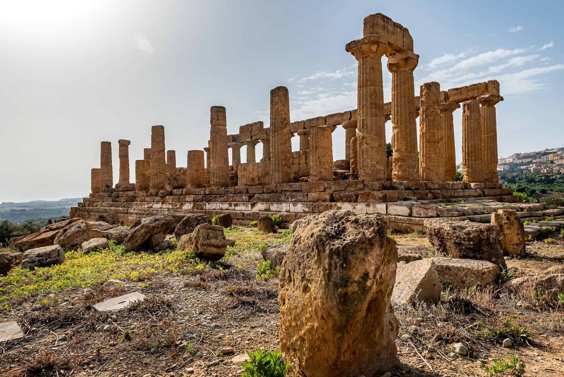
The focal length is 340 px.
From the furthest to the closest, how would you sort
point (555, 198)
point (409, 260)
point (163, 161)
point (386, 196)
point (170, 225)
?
1. point (163, 161)
2. point (555, 198)
3. point (386, 196)
4. point (170, 225)
5. point (409, 260)

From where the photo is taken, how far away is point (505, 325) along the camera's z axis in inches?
120

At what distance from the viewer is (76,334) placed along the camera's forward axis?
3.35 metres

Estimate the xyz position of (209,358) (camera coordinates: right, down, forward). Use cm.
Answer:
(-59, 140, 280)

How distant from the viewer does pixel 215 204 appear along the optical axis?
15.4 metres

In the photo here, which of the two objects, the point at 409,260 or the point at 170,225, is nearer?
the point at 409,260

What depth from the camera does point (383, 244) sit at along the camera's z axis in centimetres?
223

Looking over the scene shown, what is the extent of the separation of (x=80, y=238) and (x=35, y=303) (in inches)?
217

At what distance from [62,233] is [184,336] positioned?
866cm

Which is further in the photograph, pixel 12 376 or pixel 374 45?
pixel 374 45

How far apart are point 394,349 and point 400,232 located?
7.26m

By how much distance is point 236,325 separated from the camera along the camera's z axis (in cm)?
344

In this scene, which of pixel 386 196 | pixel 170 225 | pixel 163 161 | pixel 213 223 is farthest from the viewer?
pixel 163 161

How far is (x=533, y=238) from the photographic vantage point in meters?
8.27

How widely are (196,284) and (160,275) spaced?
3.31 ft

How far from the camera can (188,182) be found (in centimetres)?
1869

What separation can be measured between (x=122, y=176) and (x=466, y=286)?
82.7 feet

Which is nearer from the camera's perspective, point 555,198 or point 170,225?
point 170,225

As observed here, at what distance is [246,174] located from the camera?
15.7 metres

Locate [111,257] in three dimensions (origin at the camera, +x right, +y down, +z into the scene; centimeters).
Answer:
(-359, 144, 718)

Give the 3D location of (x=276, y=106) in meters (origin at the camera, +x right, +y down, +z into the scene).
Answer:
(-0.22, -3.40, 14.16)

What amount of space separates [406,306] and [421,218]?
6.08 m

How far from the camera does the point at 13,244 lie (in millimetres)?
12617
